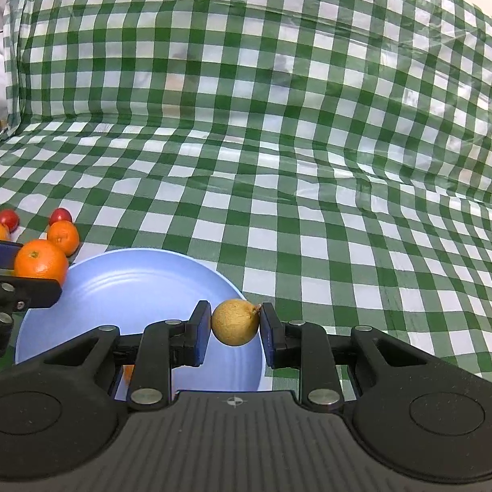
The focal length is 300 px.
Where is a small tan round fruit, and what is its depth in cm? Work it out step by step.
Location: (235, 321)
Opposite edges: (235, 298), (235, 346)
Apparent size = 346 - 298 = 48 px
Real size ~ 2.3 cm
Depth = focal length * real size / apparent size = 300 * 2.3 / 48 = 14.4 cm
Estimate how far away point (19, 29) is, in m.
0.378
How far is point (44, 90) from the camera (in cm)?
46.9
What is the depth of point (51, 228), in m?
0.282
